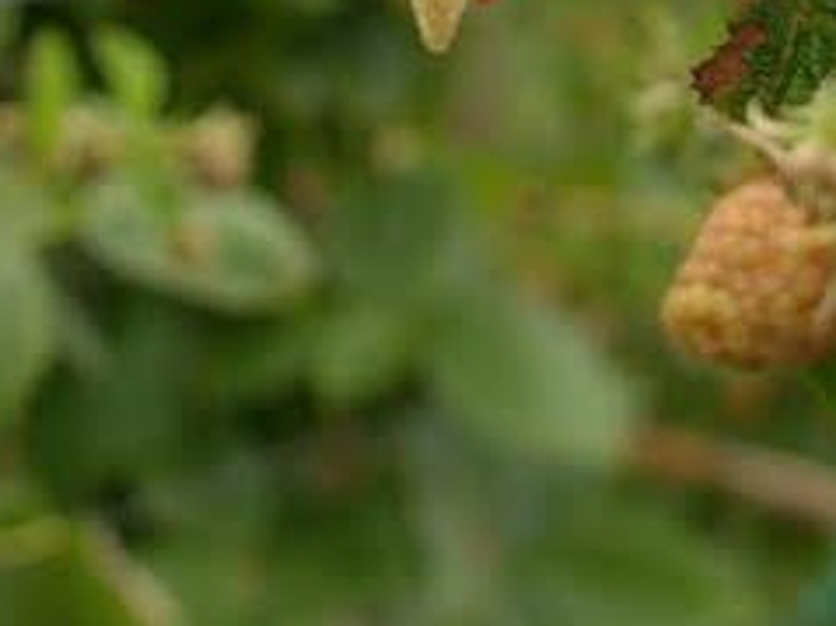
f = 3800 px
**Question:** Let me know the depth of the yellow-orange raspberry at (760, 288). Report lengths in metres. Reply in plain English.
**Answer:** Maybe 0.343 m.

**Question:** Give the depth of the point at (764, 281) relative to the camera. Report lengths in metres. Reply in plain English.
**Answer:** Somewhere near 0.343 m.

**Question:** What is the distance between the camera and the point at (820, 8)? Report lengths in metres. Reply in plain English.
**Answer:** Roughly 0.344 m.

